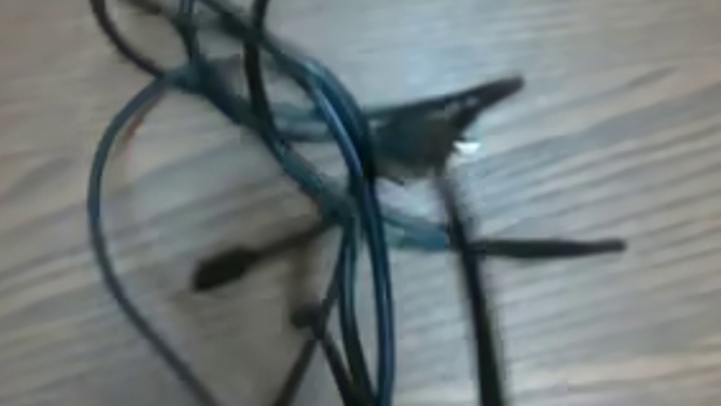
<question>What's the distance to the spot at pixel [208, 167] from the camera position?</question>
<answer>It's 13.8 inches away.</answer>
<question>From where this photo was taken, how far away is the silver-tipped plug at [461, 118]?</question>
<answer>Roughly 14.0 inches.</answer>
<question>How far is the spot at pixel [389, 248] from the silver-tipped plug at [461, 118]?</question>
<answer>Straight line: 2.5 inches.</answer>
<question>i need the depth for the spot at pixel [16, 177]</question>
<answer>I'd estimate 13.7 inches.</answer>
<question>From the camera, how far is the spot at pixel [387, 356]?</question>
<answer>The camera is 13.8 inches from the spot at pixel [387, 356].</answer>
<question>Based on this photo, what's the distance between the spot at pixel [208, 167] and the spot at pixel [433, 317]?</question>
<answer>4.5 inches or so.</answer>
